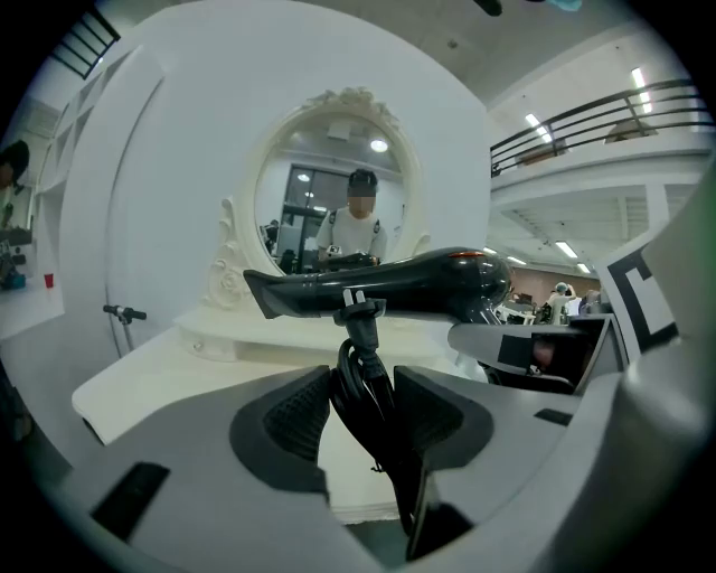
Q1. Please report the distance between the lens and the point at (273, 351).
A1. 376 millimetres.

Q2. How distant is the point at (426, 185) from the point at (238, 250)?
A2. 603 millimetres.

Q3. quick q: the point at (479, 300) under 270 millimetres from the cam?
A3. Yes.

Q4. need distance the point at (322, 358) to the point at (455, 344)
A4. 346 millimetres.

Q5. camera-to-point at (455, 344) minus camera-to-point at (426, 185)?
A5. -361 millimetres.

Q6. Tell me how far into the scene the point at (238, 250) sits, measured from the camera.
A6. 399 millimetres.

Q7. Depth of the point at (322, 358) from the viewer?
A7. 395 millimetres.

